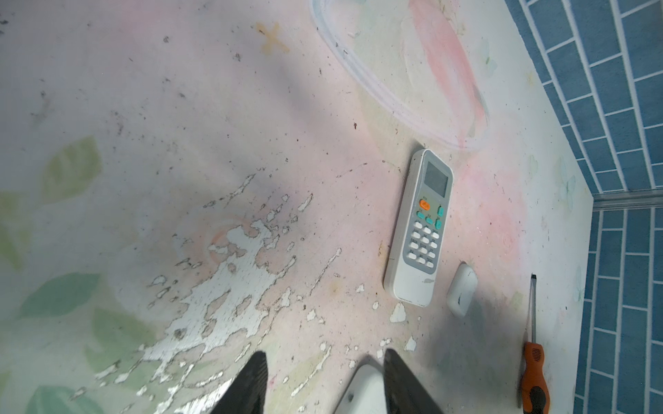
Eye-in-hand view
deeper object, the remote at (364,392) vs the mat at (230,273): remote
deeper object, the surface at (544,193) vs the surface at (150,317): surface at (544,193)
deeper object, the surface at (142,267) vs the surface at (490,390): surface at (490,390)
